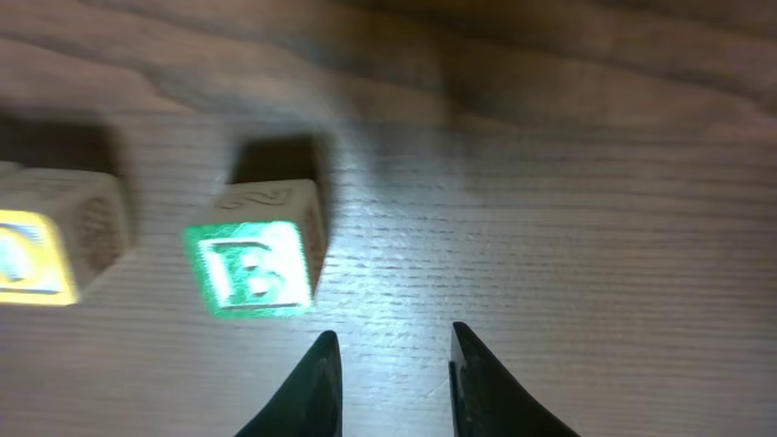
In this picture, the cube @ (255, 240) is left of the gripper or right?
It's left for the cube @ (255, 240).
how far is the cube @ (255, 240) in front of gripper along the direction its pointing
About 1.7 cm.
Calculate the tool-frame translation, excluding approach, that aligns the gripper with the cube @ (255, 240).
Go 3.3 cm left and 2.4 cm up.
